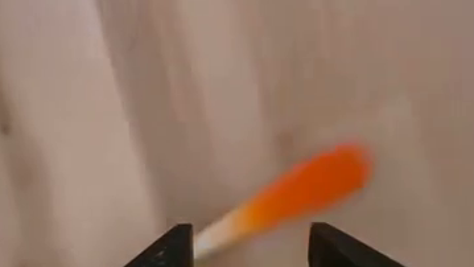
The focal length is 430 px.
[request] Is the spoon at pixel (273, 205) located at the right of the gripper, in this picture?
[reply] Yes.
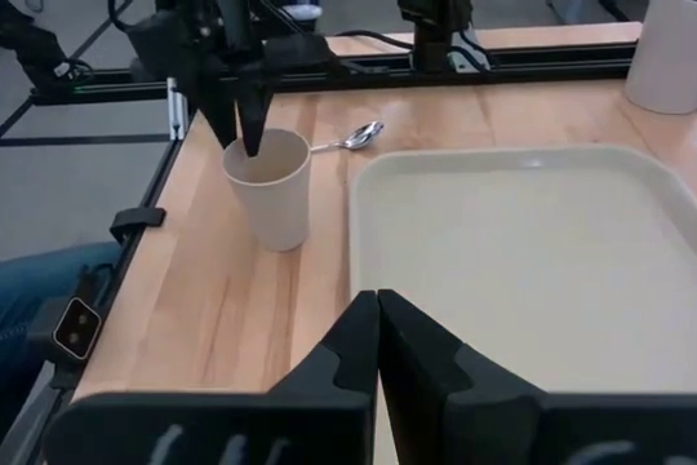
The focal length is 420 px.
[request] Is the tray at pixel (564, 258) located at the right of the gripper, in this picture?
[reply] Yes.
